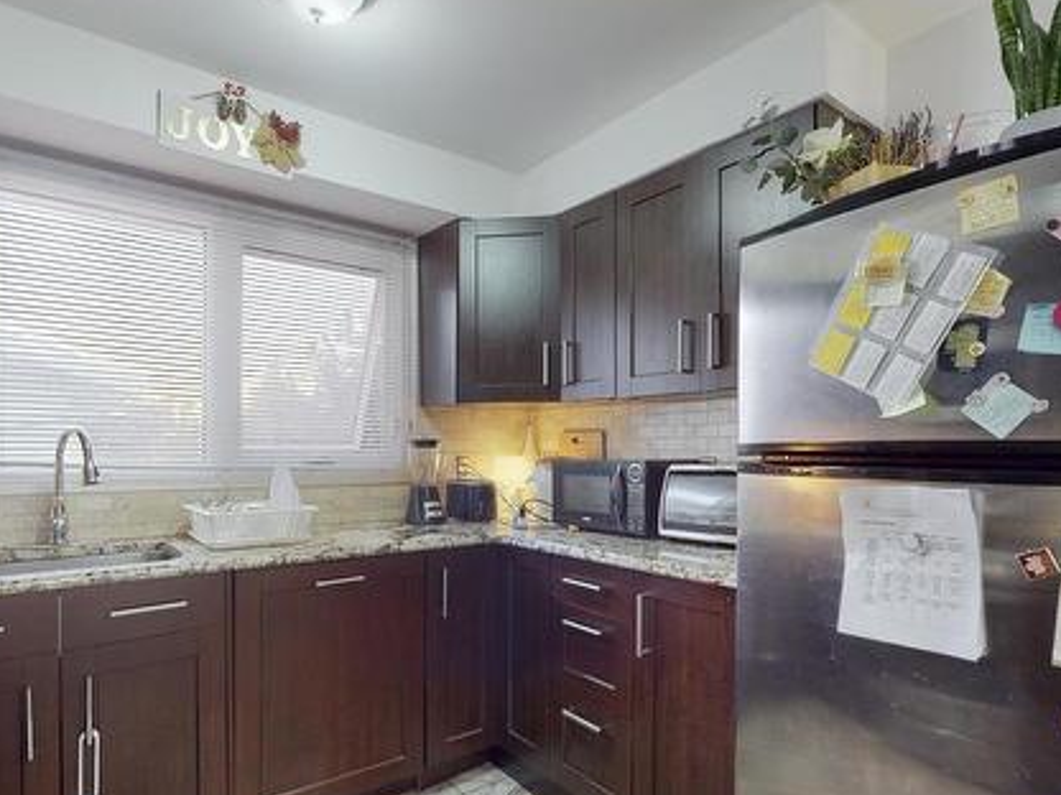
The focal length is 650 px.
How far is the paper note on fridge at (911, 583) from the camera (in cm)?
103.0
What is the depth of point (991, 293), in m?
0.968
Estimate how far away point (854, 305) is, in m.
1.132
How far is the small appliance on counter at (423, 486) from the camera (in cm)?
283.8
